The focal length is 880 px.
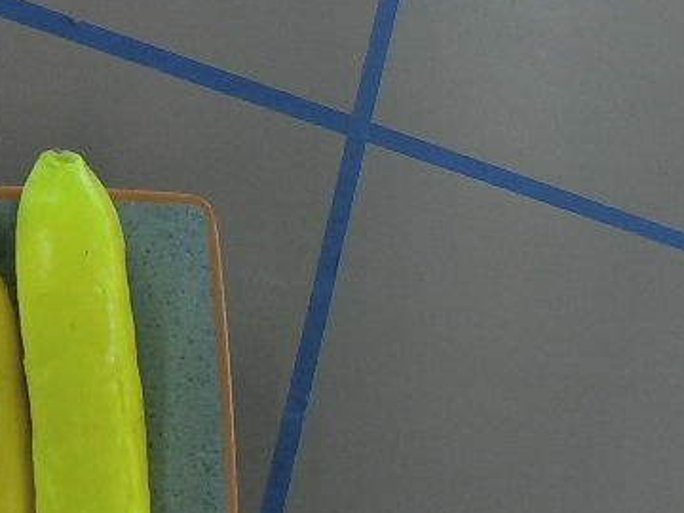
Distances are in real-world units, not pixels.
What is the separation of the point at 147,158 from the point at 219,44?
6.2 centimetres

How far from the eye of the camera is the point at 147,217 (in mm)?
324

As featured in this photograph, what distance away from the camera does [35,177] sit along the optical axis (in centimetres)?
29.4

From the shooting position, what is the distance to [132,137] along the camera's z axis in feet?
1.261

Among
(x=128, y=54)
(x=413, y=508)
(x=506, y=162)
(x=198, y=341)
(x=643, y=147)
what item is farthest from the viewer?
(x=643, y=147)

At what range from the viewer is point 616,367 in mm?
462

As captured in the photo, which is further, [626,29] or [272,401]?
[626,29]

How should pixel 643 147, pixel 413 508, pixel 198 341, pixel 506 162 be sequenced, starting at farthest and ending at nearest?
1. pixel 643 147
2. pixel 506 162
3. pixel 413 508
4. pixel 198 341

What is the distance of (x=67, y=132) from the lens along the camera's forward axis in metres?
0.375

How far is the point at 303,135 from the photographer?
1.349 ft

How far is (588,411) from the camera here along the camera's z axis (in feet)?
1.489

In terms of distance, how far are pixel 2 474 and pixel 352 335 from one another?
0.552 ft

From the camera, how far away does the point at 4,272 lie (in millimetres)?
312

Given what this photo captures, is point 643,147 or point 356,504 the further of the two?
point 643,147

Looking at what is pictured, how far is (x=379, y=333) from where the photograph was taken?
41.7cm

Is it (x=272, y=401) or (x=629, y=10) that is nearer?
(x=272, y=401)

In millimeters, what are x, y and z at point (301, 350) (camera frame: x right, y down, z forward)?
(-18, 43, 403)

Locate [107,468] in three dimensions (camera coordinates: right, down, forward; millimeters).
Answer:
(-78, 71, 302)

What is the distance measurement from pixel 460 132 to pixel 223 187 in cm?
12.5

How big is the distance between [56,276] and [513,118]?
9.98 inches

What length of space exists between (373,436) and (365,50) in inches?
7.25

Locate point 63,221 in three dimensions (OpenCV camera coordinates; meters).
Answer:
(-0.090, -0.012, 0.293)

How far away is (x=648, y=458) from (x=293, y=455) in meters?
0.198
